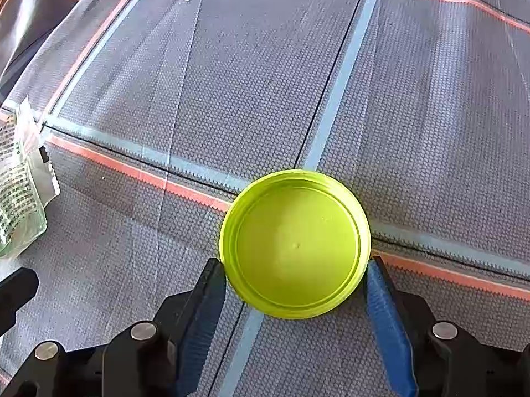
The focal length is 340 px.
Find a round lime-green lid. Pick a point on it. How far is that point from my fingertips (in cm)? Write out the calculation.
Where the fingertips would meet: at (297, 276), depth: about 12.9 cm
Round lime-green lid: at (294, 236), depth: about 12.9 cm
Forward = object depth - fingertip depth = 12.9 - 12.9 = 0.0 cm
Right of the fingertips: about -0.1 cm
Down from the fingertips: about -1.6 cm
Distance = sqrt(forward^2 + right^2 + down^2) = sqrt(0.0^2 + (-0.1)^2 + (-1.6)^2) = 1.6 cm
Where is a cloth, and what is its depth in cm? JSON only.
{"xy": [519, 148], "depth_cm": 14.0}
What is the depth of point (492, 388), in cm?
6.0
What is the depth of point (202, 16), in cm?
18.6
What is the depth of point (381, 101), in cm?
15.5
